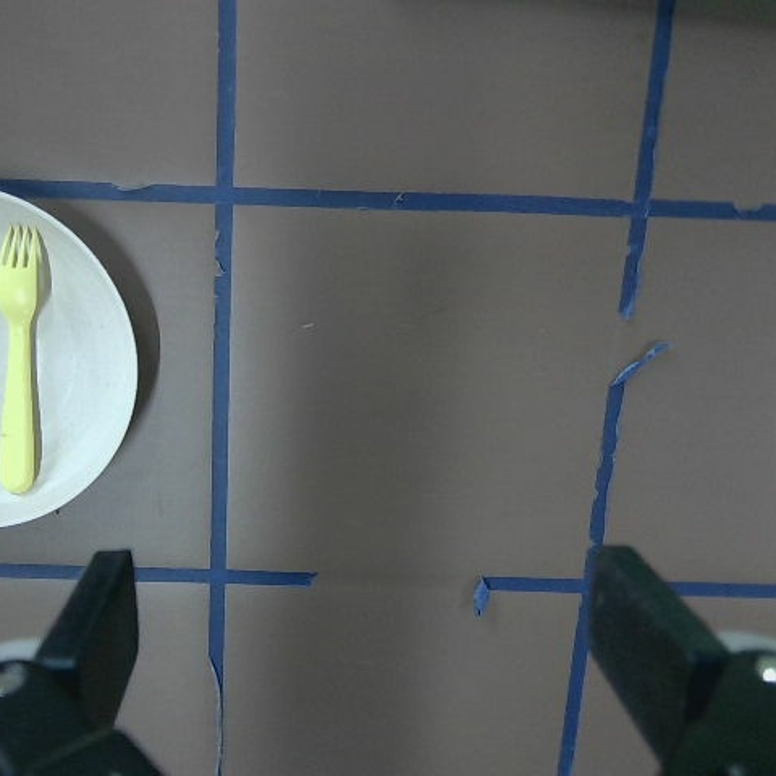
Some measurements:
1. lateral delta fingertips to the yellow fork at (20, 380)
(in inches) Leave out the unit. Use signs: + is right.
-7.2
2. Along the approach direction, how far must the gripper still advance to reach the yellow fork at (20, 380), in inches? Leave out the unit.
11.0
